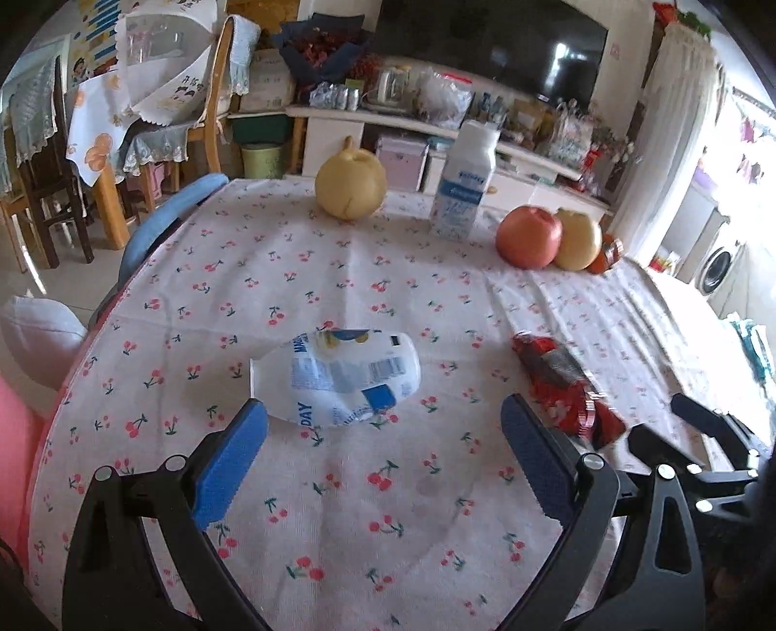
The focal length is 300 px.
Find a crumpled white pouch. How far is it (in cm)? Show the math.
Pixel: (337, 376)
Edges: (250, 377), (421, 377)
Span in pixels = 421 - 250 = 171 px
True span ≈ 9.3 cm
Distance = focal length × true span / span in pixels = 300 × 9.3 / 171 = 16.3 cm
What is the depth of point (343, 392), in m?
0.150
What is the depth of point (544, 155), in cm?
118.6
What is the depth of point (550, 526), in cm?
12.5
